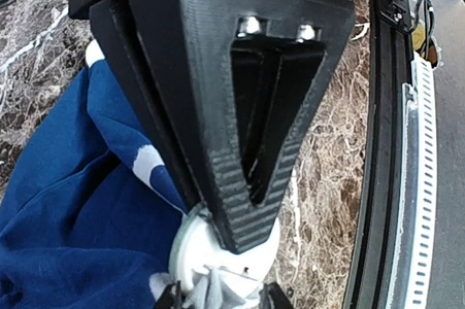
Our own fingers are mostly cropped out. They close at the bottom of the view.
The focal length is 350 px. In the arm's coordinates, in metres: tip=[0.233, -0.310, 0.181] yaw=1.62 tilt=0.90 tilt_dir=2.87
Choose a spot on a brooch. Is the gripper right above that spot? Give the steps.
Brooch: at (188, 251)
Spot straight below the gripper: (222, 297)
Gap right in the image ~ -0.011 m
Gap up in the image ~ 0.014 m
Image right, in the arm's axes = (cos(yaw), sin(yaw)) = (cos(1.62), sin(1.62)) = (-0.049, 0.999)
Image up, in the arm's axes = (-sin(yaw), cos(yaw)) = (-0.999, -0.049)
Move = gap right * image right + gap up * image up = -0.011 * (-0.049, 0.999) + 0.014 * (-0.999, -0.049) = (-0.013, -0.012) m
New position = tip + move = (0.233, -0.310) + (-0.013, -0.012) = (0.220, -0.322) m
Length of the move = sqrt((-0.013)**2 + (-0.012)**2) = 0.018 m
Lined up (within 0.02 m)? 0.018 < 0.02, so yes
